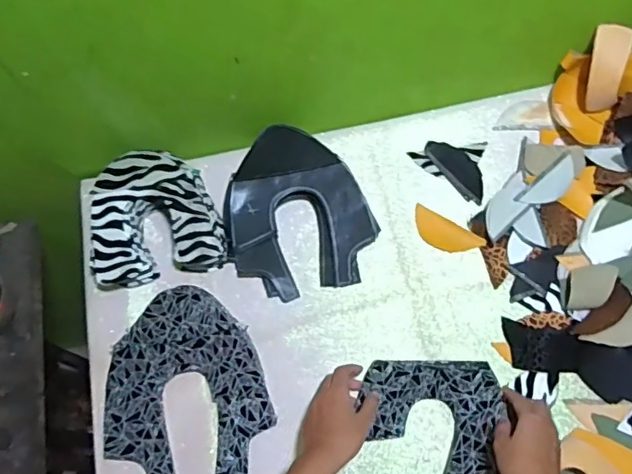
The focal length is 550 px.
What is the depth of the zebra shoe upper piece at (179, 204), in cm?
73.6
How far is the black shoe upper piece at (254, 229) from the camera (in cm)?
74.2
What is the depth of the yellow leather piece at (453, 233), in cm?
75.7
